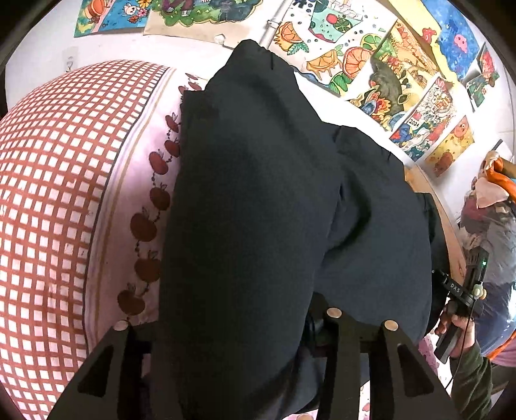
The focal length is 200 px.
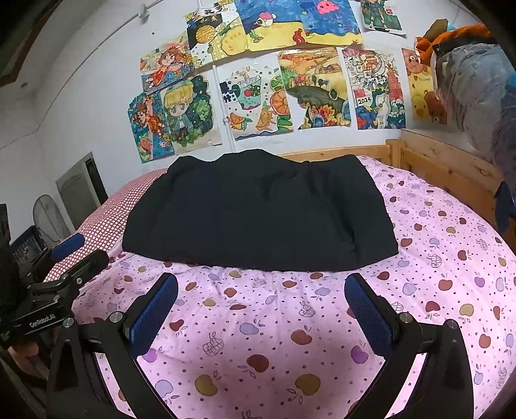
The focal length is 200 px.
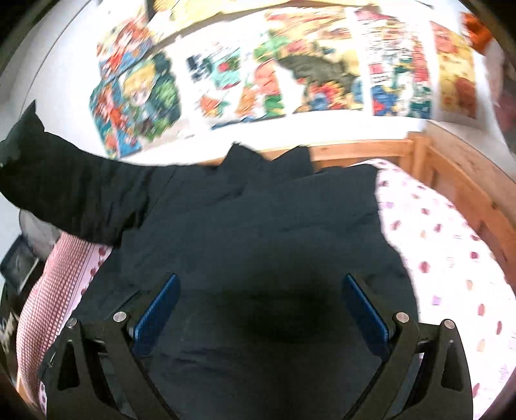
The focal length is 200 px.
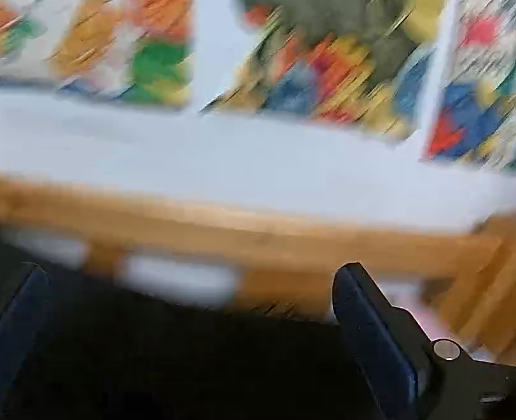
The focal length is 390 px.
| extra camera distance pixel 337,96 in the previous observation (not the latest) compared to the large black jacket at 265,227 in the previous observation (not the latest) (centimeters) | 20 |
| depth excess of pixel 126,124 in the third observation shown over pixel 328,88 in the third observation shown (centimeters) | 14 |
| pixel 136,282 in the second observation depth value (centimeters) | 28 |
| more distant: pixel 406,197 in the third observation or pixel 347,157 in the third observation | pixel 347,157 in the third observation |
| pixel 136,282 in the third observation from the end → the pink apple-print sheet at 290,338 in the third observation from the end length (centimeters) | 27 |
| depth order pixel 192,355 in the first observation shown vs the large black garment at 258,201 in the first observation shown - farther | large black garment at 258,201 in the first observation shown |
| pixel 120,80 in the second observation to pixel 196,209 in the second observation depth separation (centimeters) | 35 |
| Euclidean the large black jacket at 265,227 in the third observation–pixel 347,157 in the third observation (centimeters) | 41 |
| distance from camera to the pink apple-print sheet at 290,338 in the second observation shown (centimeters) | 15 |
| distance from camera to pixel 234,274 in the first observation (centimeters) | 7 |
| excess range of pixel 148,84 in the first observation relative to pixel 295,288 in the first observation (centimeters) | 5 |
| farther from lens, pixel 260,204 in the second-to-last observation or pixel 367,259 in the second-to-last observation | pixel 260,204 in the second-to-last observation |
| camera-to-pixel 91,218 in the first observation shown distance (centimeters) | 9 |
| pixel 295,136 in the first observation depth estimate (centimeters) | 11 |
